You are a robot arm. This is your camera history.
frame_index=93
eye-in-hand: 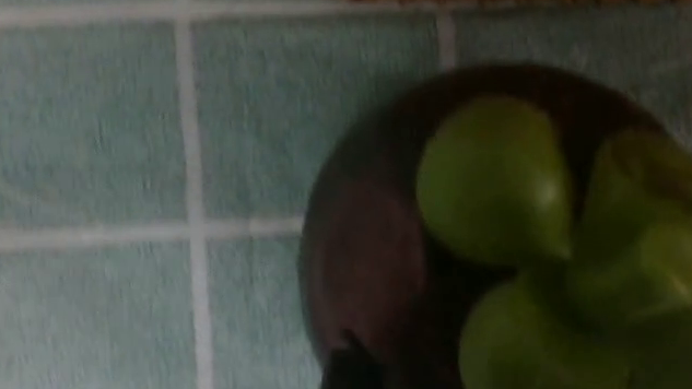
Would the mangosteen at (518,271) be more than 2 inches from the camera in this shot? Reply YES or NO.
YES
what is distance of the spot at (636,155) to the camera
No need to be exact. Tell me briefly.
It's roughly 5 inches from the lens.
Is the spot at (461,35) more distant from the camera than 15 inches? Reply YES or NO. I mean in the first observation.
NO
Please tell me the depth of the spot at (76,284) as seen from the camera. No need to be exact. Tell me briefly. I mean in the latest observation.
I'd say 7 inches.
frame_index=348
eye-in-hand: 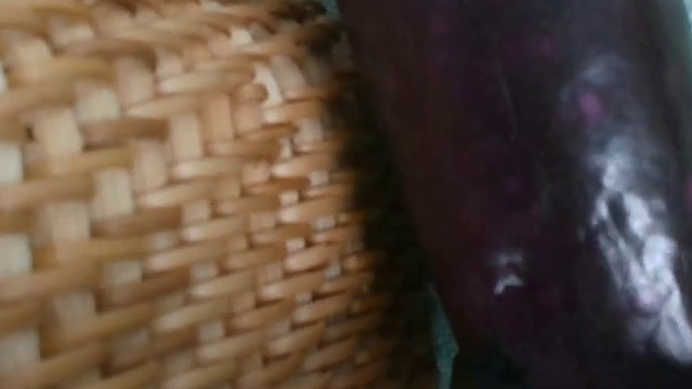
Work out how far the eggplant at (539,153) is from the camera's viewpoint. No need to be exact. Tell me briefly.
It's about 4 inches away.
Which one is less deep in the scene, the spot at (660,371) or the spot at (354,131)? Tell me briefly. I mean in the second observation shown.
I'd say the spot at (660,371).
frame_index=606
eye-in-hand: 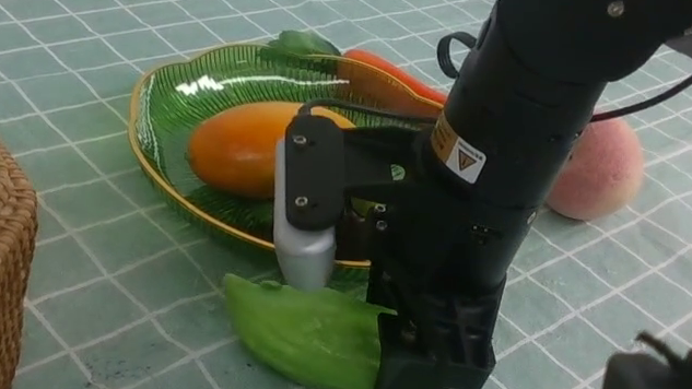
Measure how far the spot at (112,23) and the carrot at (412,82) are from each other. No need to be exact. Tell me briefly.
It's about 10 inches.
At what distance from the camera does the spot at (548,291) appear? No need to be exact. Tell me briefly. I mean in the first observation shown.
5 inches from the camera.
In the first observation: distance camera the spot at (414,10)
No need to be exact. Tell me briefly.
The camera is 7 inches from the spot at (414,10).
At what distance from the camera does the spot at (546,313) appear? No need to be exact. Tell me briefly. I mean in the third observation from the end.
The camera is 5 inches from the spot at (546,313).
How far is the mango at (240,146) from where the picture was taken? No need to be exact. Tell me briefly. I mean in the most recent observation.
23 inches.
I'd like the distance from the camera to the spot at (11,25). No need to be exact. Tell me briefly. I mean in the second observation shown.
Its depth is about 3 inches.
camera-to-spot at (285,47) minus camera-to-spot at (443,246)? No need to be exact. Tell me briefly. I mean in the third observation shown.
Around 11 inches deeper.
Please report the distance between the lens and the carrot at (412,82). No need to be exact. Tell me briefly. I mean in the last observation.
About 28 inches.
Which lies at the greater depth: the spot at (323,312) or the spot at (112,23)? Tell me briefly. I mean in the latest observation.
Looks like the spot at (112,23).
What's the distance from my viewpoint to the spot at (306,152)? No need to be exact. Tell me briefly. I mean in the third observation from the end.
That's 7 inches.
